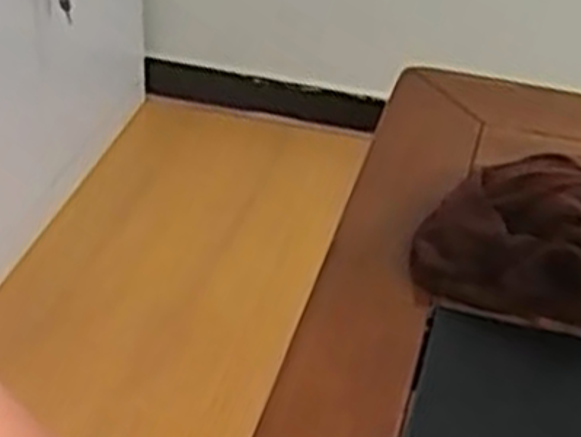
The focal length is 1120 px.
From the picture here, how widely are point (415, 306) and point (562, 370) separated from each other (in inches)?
3.31

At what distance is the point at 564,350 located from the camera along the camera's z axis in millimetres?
581

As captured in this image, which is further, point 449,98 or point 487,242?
point 449,98

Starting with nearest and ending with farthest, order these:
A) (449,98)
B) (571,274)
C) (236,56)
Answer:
(571,274)
(449,98)
(236,56)

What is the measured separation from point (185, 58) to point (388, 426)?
5.864ft

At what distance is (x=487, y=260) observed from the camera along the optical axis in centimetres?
59.9

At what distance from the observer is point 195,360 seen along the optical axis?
1910 mm

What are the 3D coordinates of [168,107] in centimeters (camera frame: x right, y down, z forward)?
(-24.8, -22.5, 227.8)

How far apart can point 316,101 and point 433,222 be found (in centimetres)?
159.2

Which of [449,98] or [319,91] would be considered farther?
[319,91]

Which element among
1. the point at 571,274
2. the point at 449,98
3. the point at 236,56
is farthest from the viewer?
the point at 236,56

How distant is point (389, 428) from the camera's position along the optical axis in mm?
516

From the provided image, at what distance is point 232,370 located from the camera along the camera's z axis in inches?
74.30

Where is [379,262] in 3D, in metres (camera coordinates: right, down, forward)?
(0.050, 0.025, 0.624)

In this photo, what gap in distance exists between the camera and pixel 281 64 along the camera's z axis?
216.2cm

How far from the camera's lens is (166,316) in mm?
1986

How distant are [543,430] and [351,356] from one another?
10.2 cm

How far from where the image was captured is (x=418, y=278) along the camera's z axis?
61.9cm

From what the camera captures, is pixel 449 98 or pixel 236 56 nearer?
pixel 449 98

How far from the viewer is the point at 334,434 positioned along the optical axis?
51.7 cm

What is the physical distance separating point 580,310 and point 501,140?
212mm

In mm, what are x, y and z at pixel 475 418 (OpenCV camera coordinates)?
(89, 96, 529)
